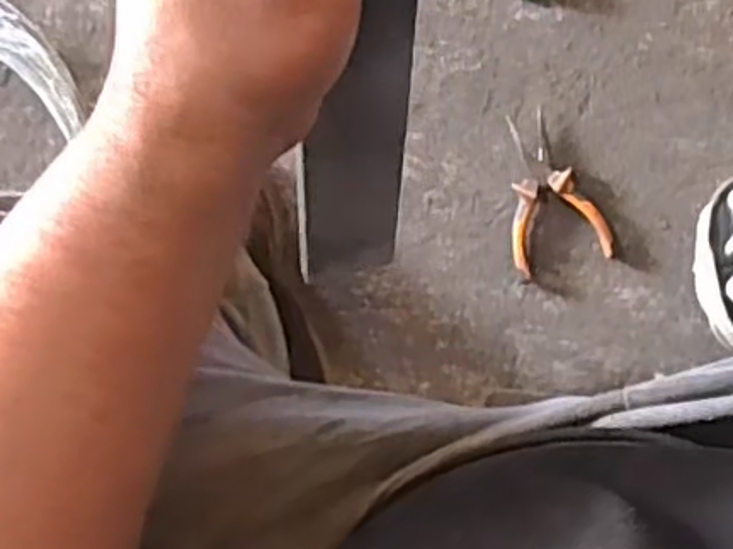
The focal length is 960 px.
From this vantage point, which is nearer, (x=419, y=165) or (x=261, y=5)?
(x=261, y=5)

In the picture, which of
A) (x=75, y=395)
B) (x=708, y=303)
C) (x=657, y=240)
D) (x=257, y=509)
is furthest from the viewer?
(x=657, y=240)

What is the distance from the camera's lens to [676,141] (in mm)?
834

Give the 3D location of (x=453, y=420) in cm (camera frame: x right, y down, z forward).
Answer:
(4.6, 7.5, 50.4)

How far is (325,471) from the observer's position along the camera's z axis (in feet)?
1.504

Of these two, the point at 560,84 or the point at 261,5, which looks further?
the point at 560,84

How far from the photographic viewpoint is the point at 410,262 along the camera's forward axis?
0.896 metres

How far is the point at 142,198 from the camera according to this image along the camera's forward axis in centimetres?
29.9

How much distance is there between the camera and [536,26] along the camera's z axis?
85.0 cm

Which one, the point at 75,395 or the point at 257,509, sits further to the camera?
the point at 257,509

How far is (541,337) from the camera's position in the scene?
0.885 meters

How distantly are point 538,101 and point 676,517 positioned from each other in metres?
0.591

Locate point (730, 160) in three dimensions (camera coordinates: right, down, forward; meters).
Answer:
(0.328, -0.102, 0.824)

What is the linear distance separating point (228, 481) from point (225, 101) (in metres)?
0.199

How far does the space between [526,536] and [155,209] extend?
15.9 centimetres

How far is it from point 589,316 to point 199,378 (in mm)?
504

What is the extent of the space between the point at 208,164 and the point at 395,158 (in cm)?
17.2

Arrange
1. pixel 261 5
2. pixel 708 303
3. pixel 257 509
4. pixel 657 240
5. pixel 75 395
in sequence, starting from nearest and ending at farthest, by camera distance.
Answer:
pixel 261 5, pixel 75 395, pixel 257 509, pixel 708 303, pixel 657 240

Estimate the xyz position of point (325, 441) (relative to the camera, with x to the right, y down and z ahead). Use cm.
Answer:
(-1.6, 7.6, 46.4)

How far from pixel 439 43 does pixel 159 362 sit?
23.75 inches

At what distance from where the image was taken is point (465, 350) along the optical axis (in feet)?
2.948

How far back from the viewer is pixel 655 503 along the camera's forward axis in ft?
1.064

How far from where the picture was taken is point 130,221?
301 millimetres
